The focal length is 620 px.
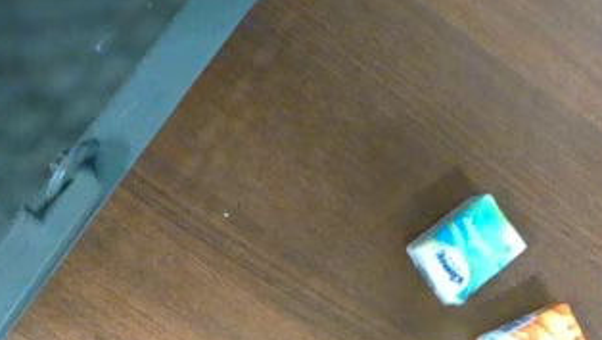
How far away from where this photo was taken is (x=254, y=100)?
0.483 metres

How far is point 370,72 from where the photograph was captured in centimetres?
51.3

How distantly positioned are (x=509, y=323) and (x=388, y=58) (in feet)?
0.750

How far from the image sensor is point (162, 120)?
185 millimetres

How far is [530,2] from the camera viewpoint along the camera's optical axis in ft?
1.851

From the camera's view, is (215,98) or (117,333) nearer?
(117,333)

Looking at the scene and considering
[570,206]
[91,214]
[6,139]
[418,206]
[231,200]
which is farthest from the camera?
[570,206]

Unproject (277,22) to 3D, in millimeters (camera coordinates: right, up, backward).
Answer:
(-20, 118, -501)

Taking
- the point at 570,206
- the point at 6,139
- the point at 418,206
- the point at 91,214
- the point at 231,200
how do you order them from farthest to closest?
1. the point at 570,206
2. the point at 418,206
3. the point at 231,200
4. the point at 6,139
5. the point at 91,214

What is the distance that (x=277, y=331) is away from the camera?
0.453 meters

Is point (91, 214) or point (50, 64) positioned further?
point (50, 64)

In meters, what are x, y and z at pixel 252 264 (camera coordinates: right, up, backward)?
(-0.037, -0.069, -0.458)

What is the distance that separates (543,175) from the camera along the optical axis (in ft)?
1.748

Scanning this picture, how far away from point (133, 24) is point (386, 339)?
0.976ft

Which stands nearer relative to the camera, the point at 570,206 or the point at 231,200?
the point at 231,200

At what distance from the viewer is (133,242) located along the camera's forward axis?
1.441 ft

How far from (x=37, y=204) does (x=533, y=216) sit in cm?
44.3

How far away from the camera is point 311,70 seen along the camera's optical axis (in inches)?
19.70

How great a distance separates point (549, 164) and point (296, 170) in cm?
21.8

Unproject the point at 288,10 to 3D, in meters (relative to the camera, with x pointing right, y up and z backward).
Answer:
(-0.011, 0.128, -0.506)

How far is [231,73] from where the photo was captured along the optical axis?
483mm

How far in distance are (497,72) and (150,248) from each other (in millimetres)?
323

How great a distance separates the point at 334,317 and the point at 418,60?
0.221m
